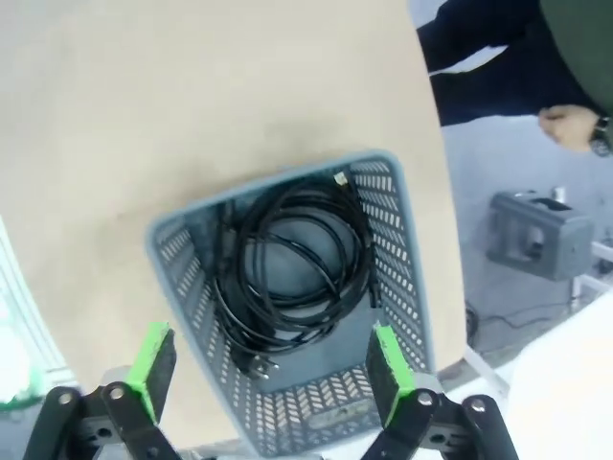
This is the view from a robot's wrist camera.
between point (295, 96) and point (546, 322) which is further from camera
point (546, 322)

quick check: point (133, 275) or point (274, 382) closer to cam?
point (133, 275)

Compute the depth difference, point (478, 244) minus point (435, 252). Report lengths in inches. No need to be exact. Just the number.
39

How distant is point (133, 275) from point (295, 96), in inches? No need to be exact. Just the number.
11

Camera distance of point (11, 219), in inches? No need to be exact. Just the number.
14

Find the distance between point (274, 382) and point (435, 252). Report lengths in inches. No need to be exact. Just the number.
11

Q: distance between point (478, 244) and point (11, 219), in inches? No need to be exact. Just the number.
63

